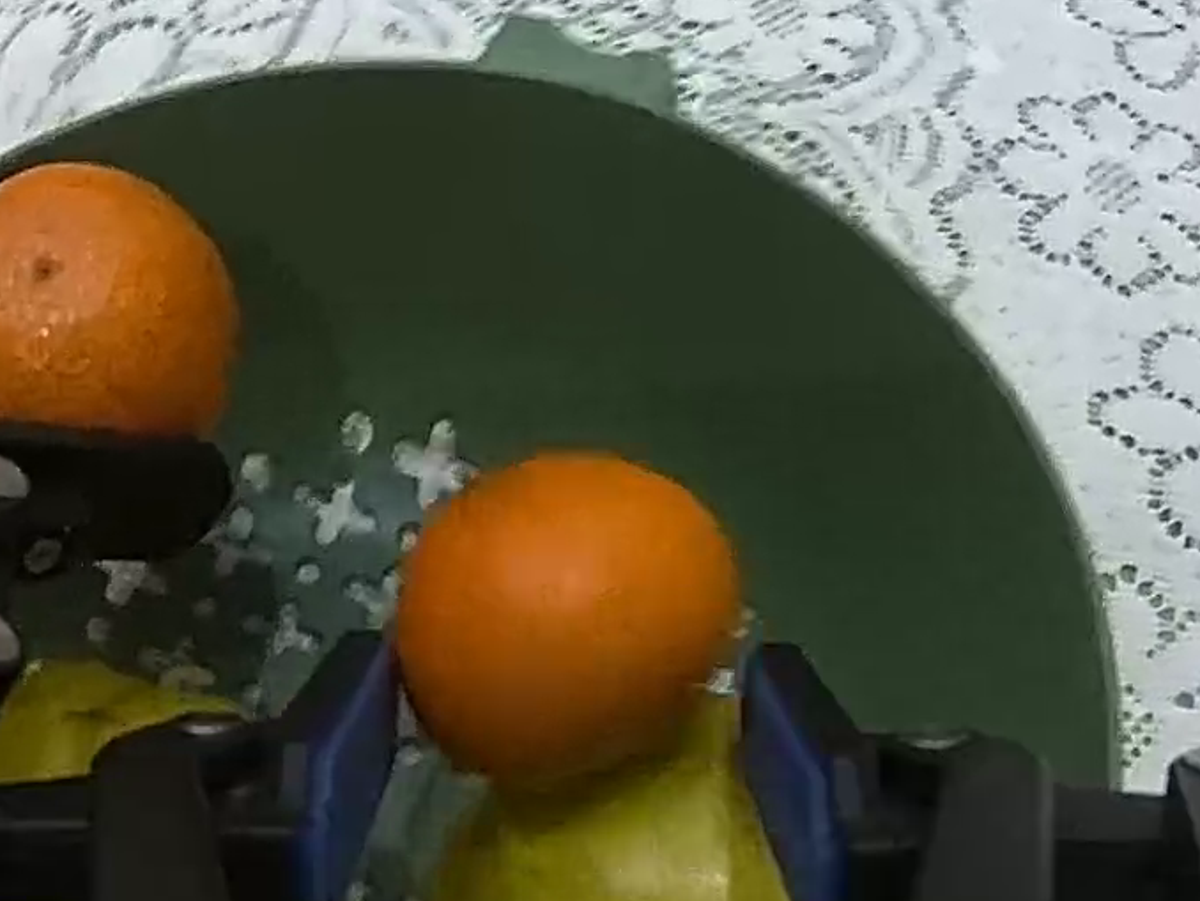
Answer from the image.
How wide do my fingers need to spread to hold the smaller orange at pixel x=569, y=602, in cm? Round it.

4 cm.

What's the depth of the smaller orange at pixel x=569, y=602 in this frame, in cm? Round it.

13 cm.

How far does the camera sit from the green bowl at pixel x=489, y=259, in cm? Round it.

23 cm.

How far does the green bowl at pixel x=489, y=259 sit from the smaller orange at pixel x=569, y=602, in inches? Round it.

4 in.

